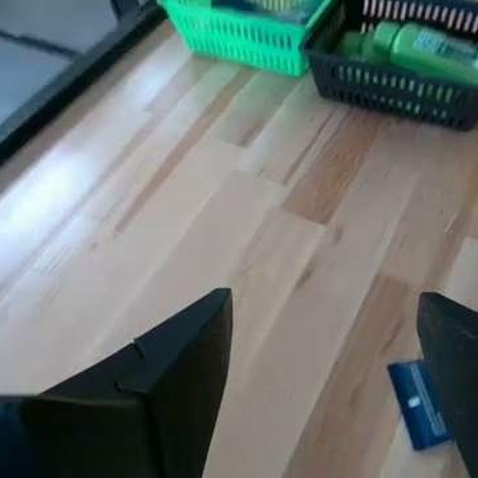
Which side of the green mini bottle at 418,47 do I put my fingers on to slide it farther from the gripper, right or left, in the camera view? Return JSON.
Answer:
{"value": "left"}
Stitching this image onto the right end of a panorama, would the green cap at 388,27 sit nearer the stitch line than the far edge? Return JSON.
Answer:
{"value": "no"}
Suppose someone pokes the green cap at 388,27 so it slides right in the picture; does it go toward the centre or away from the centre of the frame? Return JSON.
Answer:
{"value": "away from the centre"}
